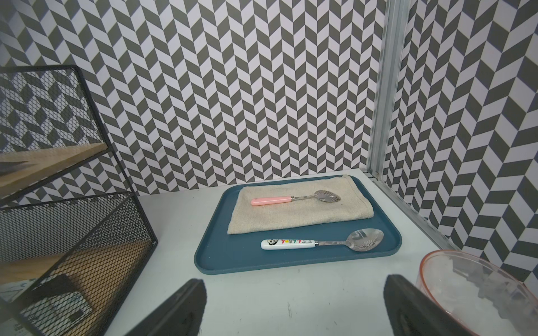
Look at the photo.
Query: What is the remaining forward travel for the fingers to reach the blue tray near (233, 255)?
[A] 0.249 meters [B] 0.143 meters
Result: [B]
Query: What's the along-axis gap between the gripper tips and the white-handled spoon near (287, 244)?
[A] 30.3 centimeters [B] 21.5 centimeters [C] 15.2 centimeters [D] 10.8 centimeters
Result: [C]
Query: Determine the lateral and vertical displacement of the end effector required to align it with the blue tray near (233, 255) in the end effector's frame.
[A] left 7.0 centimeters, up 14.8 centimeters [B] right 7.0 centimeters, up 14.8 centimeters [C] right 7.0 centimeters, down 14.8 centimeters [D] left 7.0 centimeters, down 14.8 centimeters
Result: [D]
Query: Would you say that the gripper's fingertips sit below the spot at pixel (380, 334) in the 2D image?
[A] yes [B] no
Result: [B]
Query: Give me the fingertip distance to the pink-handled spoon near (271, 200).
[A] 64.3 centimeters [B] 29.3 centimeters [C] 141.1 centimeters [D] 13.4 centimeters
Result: [B]
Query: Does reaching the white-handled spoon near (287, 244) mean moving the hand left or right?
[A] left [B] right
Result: [B]
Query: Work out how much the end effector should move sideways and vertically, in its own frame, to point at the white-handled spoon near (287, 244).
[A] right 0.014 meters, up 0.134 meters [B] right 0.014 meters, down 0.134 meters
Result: [B]
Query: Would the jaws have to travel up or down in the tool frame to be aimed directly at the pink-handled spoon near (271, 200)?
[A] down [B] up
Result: [A]
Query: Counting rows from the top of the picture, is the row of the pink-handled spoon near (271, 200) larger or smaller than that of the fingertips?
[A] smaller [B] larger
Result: [A]
